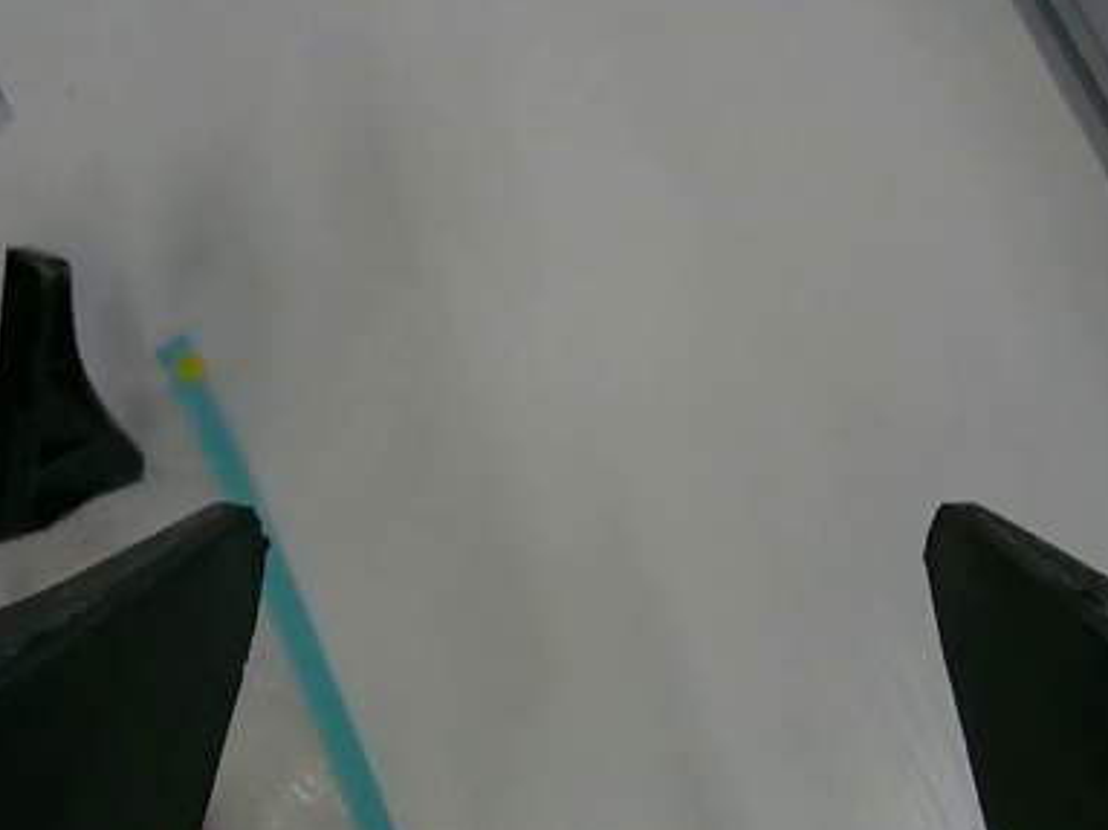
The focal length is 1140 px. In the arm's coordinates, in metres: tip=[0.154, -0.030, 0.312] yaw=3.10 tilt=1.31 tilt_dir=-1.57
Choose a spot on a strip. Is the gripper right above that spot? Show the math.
Strip: pixel (287, 620)
Spot straight below the gripper: (725, 761)
Error right in the picture ≈ -0.179 m
Error up in the picture ≈ 0.058 m
Picture right, in the arm's axes = (cos(yaw), sin(yaw)) = (cos(3.10), sin(3.10)) = (-0.999, 0.042)
Picture up, in the arm's axes = (-sin(yaw), cos(yaw)) = (-0.042, -0.999)
Move = error right * picture right + error up * picture up = -0.179 * (-0.999, 0.042) + 0.058 * (-0.042, -0.999) = (0.176, -0.065) m
Goal = tip + move = (0.154, -0.030) + (0.176, -0.065) = (0.330, -0.095) m
Distance to move = sqrt(0.176^2 + (-0.065)^2) = 0.188 m
Lined up (within 0.02 m)? 0.188 >= 0.02, so no
